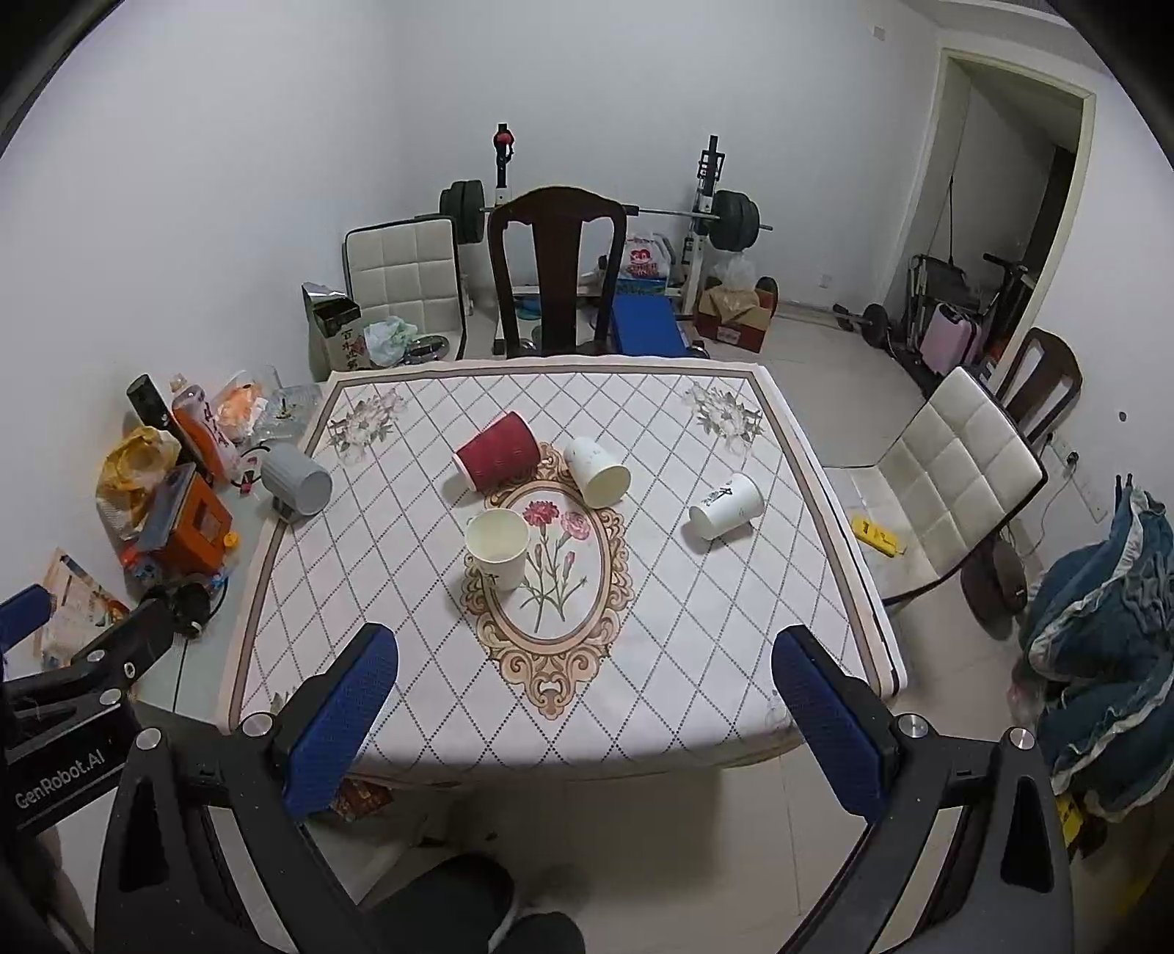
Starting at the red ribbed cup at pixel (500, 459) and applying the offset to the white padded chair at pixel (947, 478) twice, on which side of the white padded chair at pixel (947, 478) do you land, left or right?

right

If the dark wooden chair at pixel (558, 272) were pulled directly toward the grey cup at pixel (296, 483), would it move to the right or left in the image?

left

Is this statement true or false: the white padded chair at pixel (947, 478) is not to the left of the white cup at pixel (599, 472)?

true

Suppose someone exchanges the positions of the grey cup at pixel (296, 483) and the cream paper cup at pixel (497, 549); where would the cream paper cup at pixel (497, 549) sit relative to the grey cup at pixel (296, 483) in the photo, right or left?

left

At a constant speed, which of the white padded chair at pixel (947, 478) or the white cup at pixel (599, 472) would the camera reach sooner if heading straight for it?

the white cup

